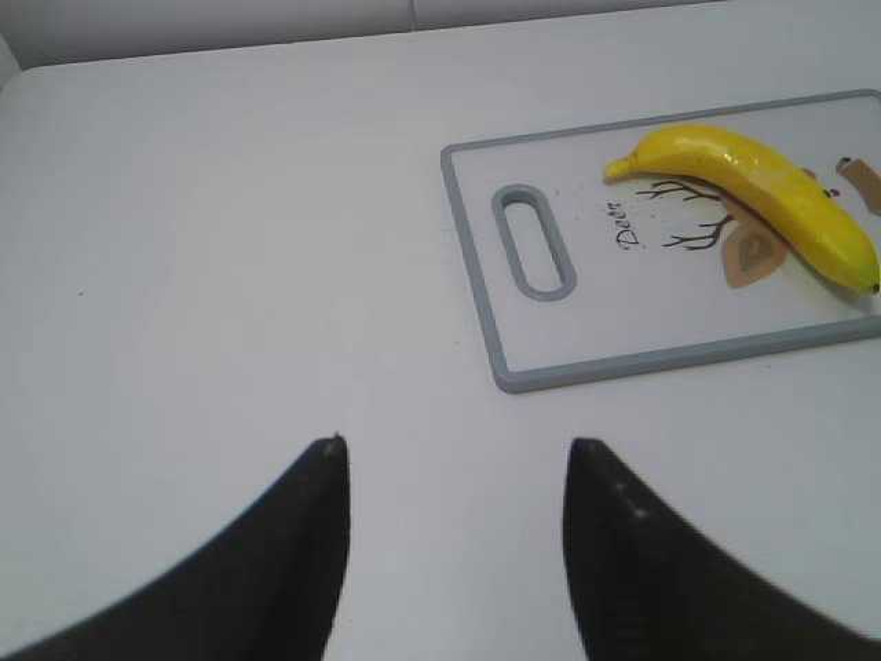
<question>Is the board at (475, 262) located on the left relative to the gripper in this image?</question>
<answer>no</answer>
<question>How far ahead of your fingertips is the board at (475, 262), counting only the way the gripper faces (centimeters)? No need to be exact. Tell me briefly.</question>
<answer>34 cm ahead.</answer>
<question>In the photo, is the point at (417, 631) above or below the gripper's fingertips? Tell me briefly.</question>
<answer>The point at (417, 631) appears below the gripper's fingertips in the photo.</answer>
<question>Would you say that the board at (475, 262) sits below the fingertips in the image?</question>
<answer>No.</answer>
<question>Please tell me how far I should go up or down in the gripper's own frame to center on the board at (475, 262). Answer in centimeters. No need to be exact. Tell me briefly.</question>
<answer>Move the gripper 6 cm down.</answer>
